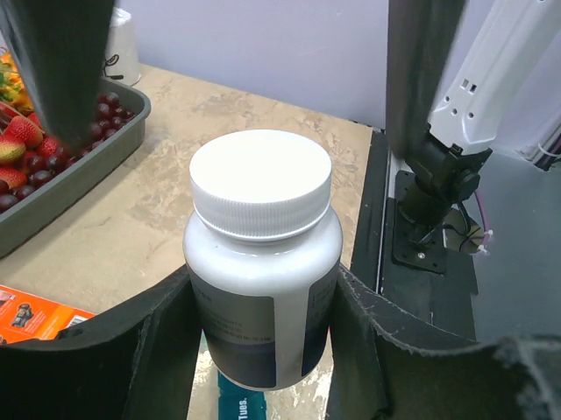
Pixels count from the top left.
length the small white bottle please
A rough figure will do. Answer in a sentence. Answer: It's about 9 cm long.
Can you estimate how wide the small white bottle actually is? A rough figure will do. Tell me briefly. Answer: About 5 cm across.
What's the actual width across the cap? A rough figure will do. Tell me briefly. Answer: 4 cm, roughly.
